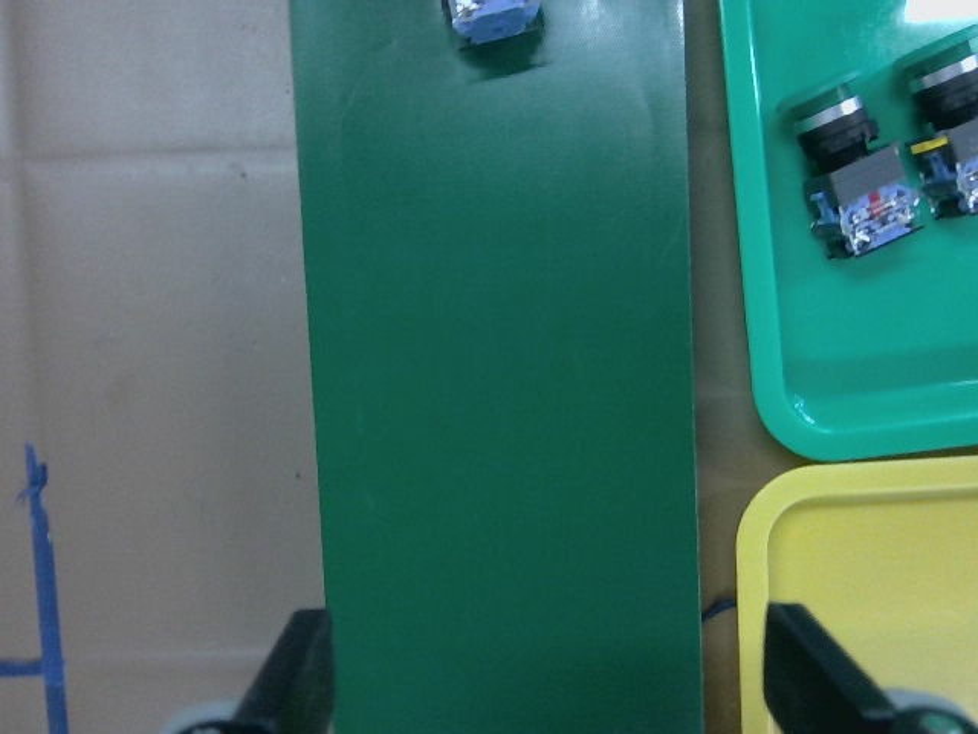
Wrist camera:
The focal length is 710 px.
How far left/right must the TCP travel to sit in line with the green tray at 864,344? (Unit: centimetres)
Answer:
right 16.9cm
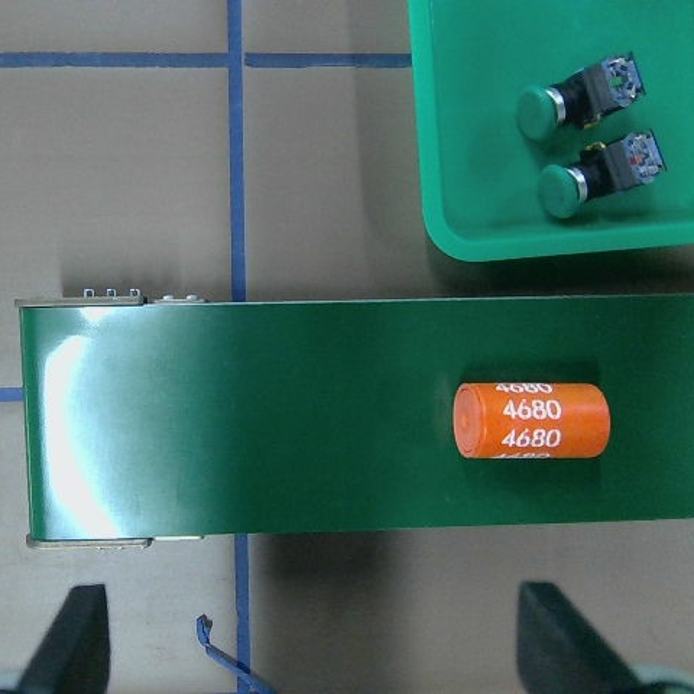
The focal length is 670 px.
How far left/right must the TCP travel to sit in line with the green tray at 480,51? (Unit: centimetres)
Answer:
right 14.5cm
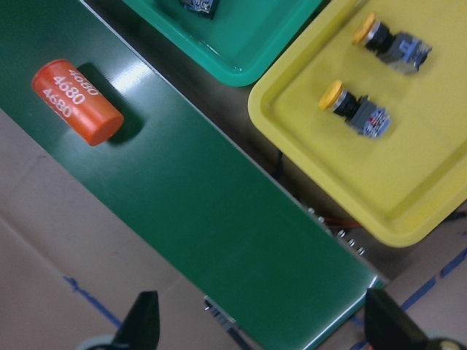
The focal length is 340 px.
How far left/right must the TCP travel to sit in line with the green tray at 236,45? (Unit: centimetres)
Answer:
left 1.2cm
